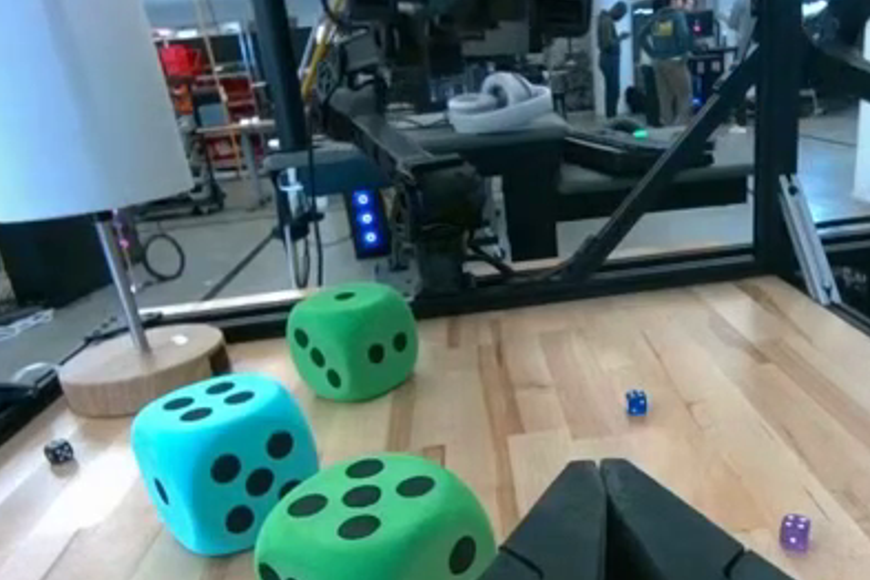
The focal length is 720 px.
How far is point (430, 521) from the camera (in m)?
0.290
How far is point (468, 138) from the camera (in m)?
1.044
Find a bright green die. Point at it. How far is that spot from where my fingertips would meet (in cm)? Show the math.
Where the fingertips would meet: at (601, 485), depth ≈ 11.0 cm
Bright green die: at (355, 346), depth ≈ 56.8 cm
Ahead = object depth − fingertip depth = 56.8 − 11.0 = 45.8 cm
Right of the fingertips ≈ -15.2 cm
Down from the fingertips ≈ -3.0 cm
Straight-line distance = √(ahead² + right² + down²) = √(45.8² + (-15.2)² + (-3.0)²) = 48.3 cm
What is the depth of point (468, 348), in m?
0.672
